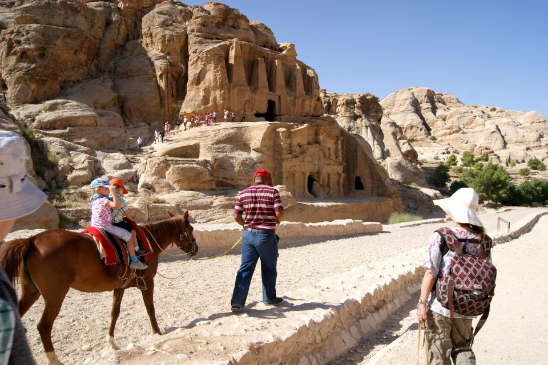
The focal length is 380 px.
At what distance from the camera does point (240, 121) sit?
28703 mm

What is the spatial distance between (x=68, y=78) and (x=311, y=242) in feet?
85.5

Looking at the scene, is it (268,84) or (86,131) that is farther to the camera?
(268,84)

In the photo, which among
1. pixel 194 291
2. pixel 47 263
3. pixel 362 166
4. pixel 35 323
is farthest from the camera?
pixel 362 166

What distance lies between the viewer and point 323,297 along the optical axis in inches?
217

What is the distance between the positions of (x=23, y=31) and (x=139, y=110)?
9431 mm

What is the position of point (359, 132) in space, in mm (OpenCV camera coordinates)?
(10463, -6124, 46250)

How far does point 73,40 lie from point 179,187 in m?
19.1

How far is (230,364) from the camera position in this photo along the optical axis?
10.9 ft

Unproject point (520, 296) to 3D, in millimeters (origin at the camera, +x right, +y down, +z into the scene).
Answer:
(4864, 2249, 7449)

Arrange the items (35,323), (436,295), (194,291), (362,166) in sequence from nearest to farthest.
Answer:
(436,295), (35,323), (194,291), (362,166)

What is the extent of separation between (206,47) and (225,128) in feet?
31.3

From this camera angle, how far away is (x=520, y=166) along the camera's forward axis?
68438 millimetres

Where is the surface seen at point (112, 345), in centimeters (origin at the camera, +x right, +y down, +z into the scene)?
(-203, 205, 472)

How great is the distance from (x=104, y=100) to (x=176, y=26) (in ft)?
31.0

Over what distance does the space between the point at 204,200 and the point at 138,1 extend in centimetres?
2773

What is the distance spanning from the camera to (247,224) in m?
5.14

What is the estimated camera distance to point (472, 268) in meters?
3.13

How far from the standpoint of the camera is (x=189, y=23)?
103ft

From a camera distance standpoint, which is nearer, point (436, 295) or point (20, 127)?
point (436, 295)

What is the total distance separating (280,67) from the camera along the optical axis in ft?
105

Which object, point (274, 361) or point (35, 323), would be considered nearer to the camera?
point (274, 361)

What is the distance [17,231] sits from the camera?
8977 mm
